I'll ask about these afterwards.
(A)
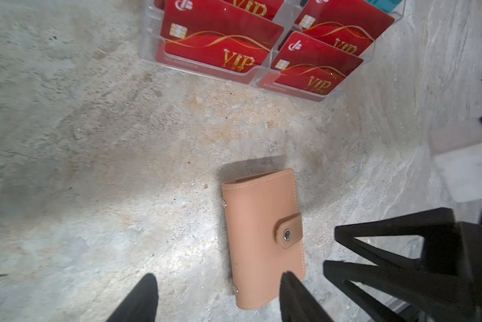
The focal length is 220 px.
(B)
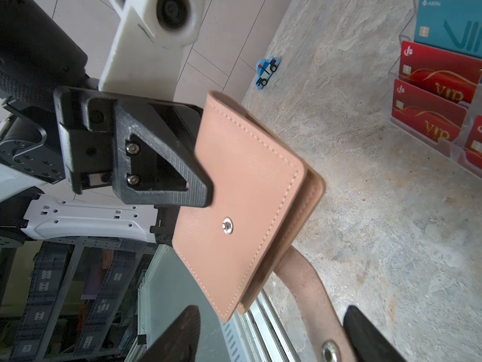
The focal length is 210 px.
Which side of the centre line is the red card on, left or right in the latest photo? right
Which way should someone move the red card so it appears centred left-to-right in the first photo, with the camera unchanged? left
